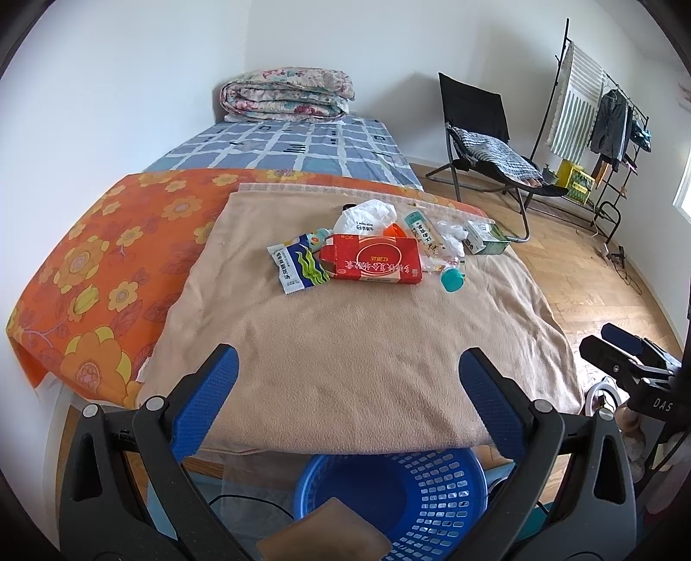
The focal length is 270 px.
camera depth of the surface at <209, 392> ... 8.1 centimeters
depth at the surface at <468, 206> ... 76.6 centimeters
nearer of the surface at <514, 155> and the surface at <333, 248> ... the surface at <333, 248>
further back: the surface at <267, 185> or the surface at <475, 301> ... the surface at <267, 185>
the surface at <257, 380> z-depth ... 26.9 centimeters
